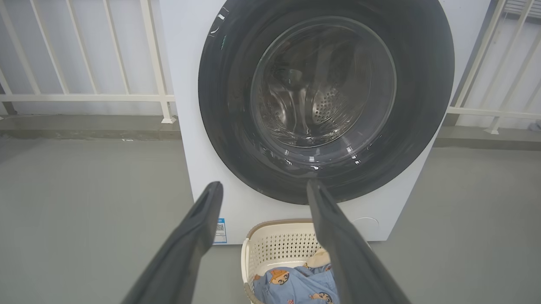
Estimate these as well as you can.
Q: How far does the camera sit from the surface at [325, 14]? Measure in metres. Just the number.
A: 0.351
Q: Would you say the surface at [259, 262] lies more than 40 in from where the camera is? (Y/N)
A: N
